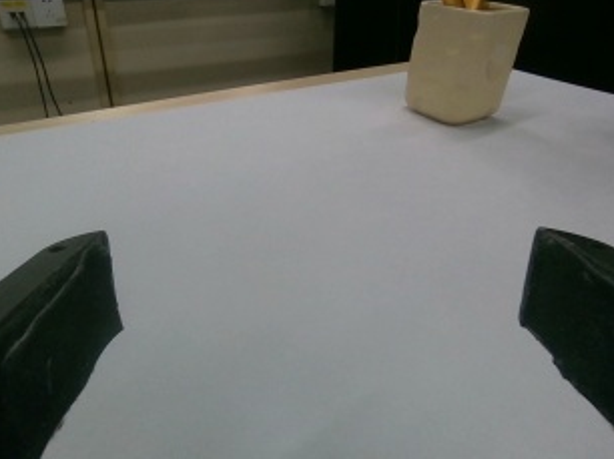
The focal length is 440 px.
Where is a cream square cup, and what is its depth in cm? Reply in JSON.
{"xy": [468, 39], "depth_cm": 39.7}
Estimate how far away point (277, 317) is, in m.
0.218
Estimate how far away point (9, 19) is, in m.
1.184
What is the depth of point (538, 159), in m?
0.384
